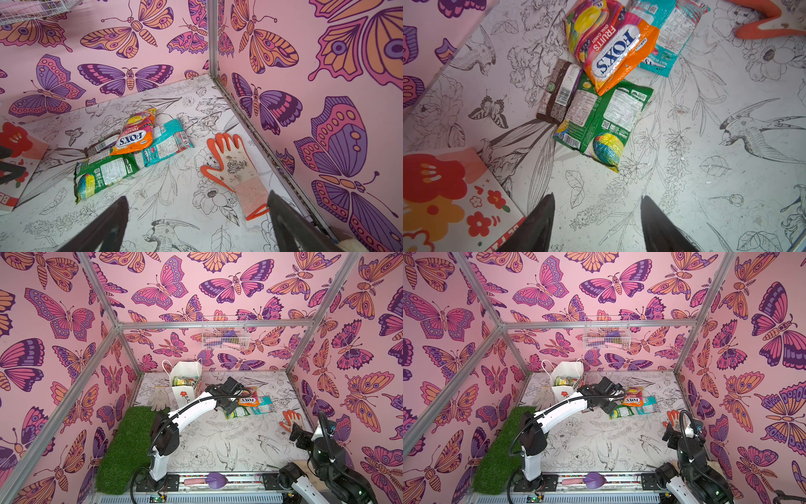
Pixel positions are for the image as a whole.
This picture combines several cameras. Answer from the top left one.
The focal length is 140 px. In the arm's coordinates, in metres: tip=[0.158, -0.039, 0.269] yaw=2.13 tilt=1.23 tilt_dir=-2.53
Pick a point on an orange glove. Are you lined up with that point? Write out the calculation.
Orange glove: at (231, 163)
Where the gripper would land if lowered vertically: (214, 245)
Offset right in the image ≈ 0.058 m
Offset up in the image ≈ 0.157 m
Image right, in the arm's axes = (cos(yaw), sin(yaw)) = (cos(2.13), sin(2.13)) = (-0.531, 0.848)
Image up, in the arm's axes = (-sin(yaw), cos(yaw)) = (-0.848, -0.531)
Move = offset right × image right + offset up × image up = 0.058 × (-0.531, 0.848) + 0.157 × (-0.848, -0.531) = (-0.164, -0.034) m
Goal = tip + move = (0.158, -0.039) + (-0.164, -0.034) = (-0.006, -0.073) m
Length of the move = √((-0.164)² + (-0.034)²) = 0.167 m
Lined up (within 0.02 m)? 0.167 ≥ 0.02, so no
